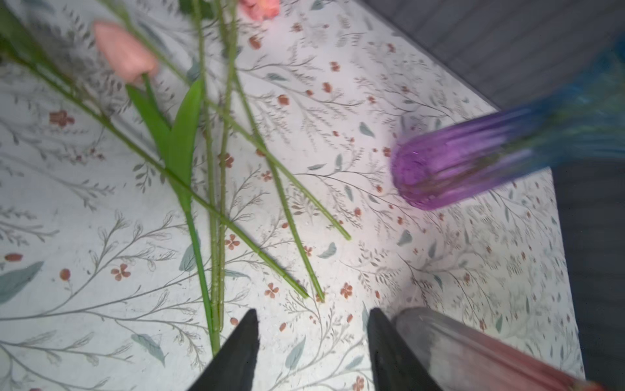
Report the depth value at the long green stem at (101, 118). Measure in cm. Answer: 17.6 cm
How wide is the pink rosebud at (131, 60), so I know how far to open the claw? Measure in cm. Answer: 3.0 cm
Find the distance between the pink rosebud at (131, 60) and the camera. Measure in cm. Answer: 18.6 cm
